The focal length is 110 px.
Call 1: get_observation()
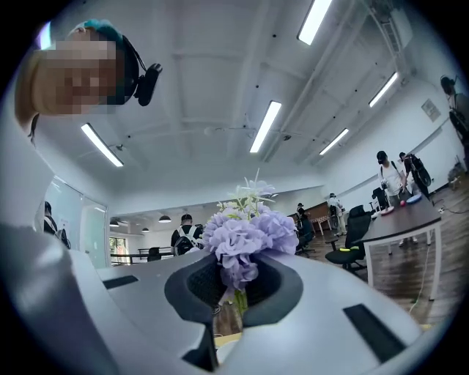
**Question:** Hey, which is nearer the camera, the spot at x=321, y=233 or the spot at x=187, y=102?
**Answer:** spot at x=187, y=102

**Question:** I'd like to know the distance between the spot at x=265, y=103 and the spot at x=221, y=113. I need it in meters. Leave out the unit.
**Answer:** 1.18

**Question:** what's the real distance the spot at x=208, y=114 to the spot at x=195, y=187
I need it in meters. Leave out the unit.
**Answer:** 2.12

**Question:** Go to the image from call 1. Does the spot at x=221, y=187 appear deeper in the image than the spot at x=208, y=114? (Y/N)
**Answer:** Y.

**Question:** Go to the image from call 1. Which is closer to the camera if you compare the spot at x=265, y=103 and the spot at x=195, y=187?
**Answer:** spot at x=265, y=103

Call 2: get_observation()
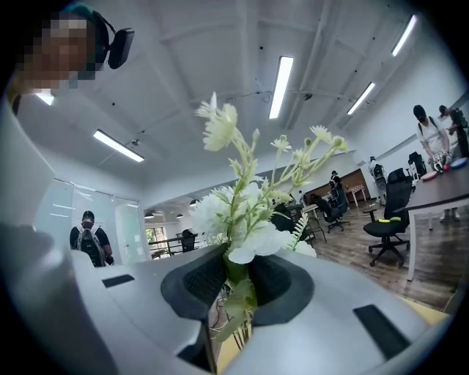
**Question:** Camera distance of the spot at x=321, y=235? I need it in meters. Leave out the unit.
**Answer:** 2.62

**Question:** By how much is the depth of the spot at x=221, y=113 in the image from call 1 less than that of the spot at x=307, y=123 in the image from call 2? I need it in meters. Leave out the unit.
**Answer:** 0.94

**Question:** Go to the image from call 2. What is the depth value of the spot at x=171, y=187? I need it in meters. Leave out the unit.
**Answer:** 3.27

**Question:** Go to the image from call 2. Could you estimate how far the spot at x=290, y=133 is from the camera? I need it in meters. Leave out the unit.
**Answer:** 3.54

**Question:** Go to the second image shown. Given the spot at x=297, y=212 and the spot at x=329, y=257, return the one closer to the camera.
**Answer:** spot at x=329, y=257

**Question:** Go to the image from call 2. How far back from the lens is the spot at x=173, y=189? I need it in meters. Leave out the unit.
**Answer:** 3.26

